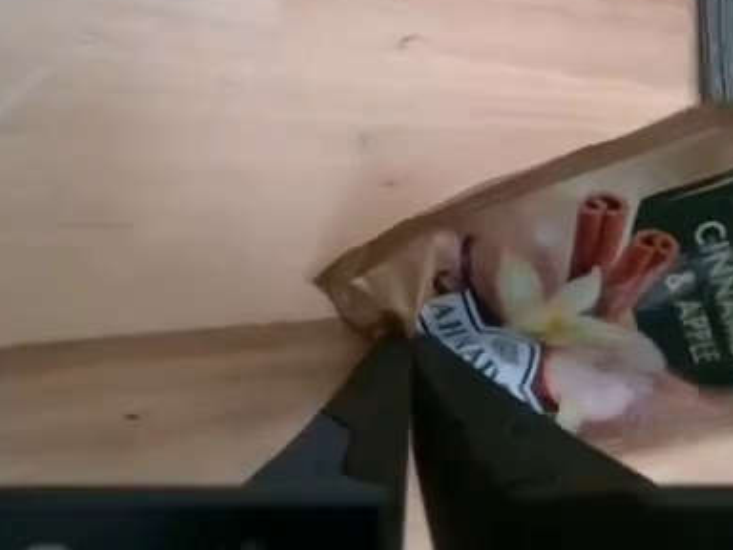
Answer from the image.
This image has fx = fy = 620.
The extra depth of the brown tea sachet at [634, 293] over the spot at pixel [270, 153] is 2.4 centimetres.
The spot at pixel [46, 169] lies at roughly 8.1 centimetres from the camera.
The spot at pixel [96, 264] is at a depth of 8.6 centimetres.
Taking the spot at pixel [409, 224] as the reference, the spot at pixel [665, 54] is farther away by 2.4 centimetres.
Measured from the camera, the spot at pixel [550, 230] is 11.3 centimetres away.
Going straight from the spot at pixel [270, 153] to the brown tea sachet at [634, 293] covers 7.4 centimetres.
